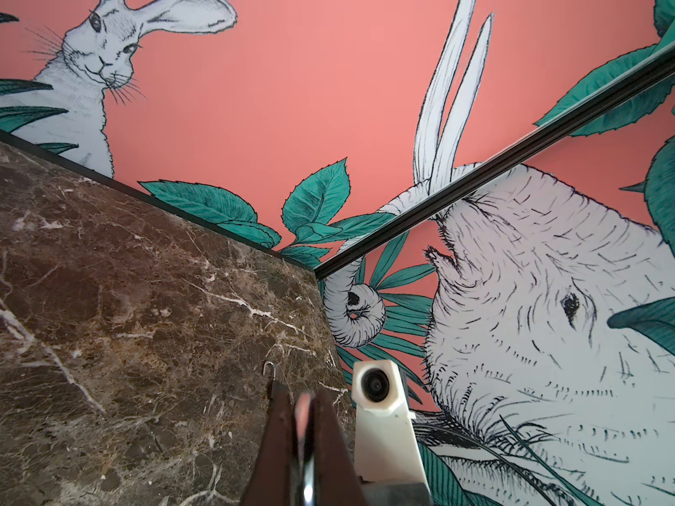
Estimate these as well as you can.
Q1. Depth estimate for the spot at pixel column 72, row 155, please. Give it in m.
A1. approx. 0.361 meters

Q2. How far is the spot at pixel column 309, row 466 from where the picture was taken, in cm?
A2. approx. 6.7 centimeters

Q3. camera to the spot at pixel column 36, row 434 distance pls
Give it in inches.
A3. approx. 8.6 inches

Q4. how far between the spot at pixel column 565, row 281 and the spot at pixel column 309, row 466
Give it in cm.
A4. approx. 70.6 centimeters

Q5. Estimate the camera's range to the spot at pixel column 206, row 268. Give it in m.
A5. approx. 0.467 meters

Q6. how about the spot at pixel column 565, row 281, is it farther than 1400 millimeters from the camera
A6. no

